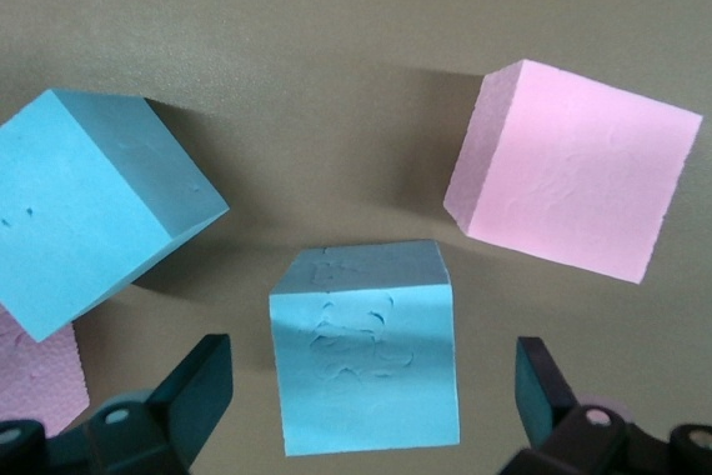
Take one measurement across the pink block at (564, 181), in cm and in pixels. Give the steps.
Actual size ≈ 5.9 cm
Edges: (540, 257), (598, 82)
Size in pixels = √((598 - 540)² + (257 - 82)²) = 184 px
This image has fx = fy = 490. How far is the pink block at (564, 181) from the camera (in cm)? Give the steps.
Distance = focal length · actual size / size in pixels = 490 · 5.9 / 184 = 15.7 cm
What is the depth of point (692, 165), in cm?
21.9
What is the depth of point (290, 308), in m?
0.158
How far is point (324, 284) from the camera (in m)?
0.166
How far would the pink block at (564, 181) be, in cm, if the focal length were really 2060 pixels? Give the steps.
Distance = focal length · actual size / size in pixels = 2060 · 5.9 / 184 = 66.1 cm
